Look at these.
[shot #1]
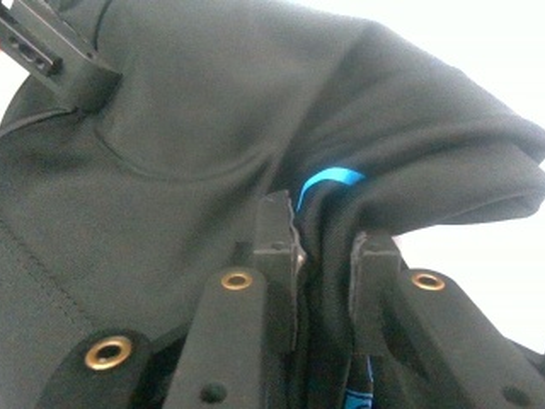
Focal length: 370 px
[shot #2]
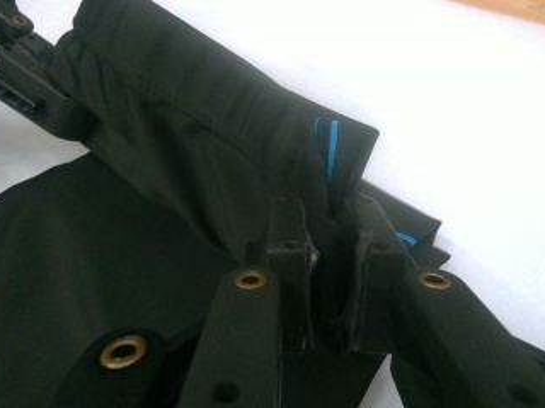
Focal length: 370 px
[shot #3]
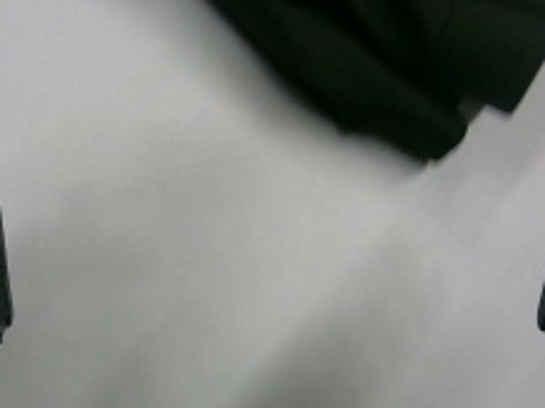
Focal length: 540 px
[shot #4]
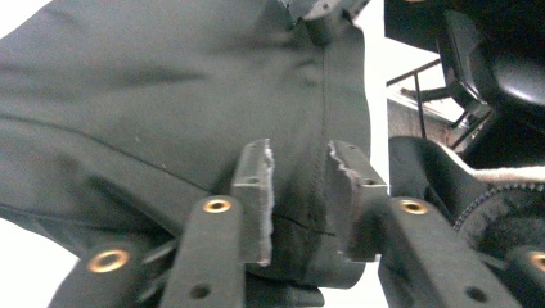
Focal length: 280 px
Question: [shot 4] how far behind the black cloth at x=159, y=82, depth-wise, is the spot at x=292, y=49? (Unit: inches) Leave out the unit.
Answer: 1.7

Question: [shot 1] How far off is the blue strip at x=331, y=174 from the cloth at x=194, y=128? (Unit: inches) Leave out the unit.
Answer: 2.4

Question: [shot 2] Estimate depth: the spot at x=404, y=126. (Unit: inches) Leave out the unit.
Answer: 9.4

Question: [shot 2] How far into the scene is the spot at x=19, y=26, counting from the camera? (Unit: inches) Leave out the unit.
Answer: 6.7

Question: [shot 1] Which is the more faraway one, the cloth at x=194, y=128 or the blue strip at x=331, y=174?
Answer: cloth

